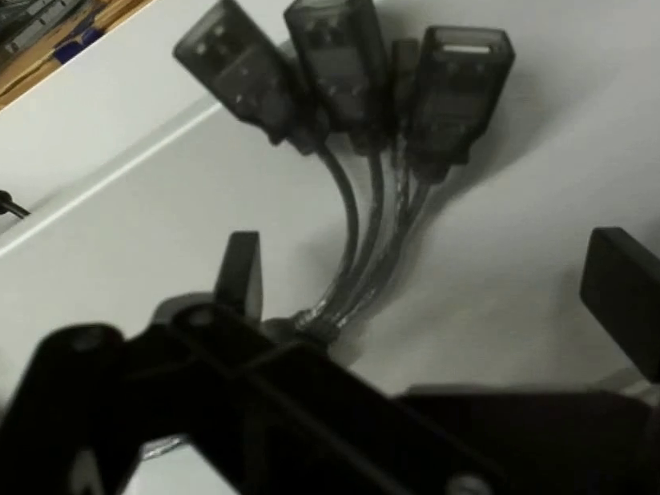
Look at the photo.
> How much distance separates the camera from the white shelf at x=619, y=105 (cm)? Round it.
It's 17 cm away.
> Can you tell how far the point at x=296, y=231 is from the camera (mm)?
That's 182 mm.
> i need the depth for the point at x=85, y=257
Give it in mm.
Roughly 177 mm from the viewpoint.
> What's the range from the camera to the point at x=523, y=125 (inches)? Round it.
Maybe 7 in.
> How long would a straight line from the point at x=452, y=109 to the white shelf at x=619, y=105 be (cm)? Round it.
approx 7 cm
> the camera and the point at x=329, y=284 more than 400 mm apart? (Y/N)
N
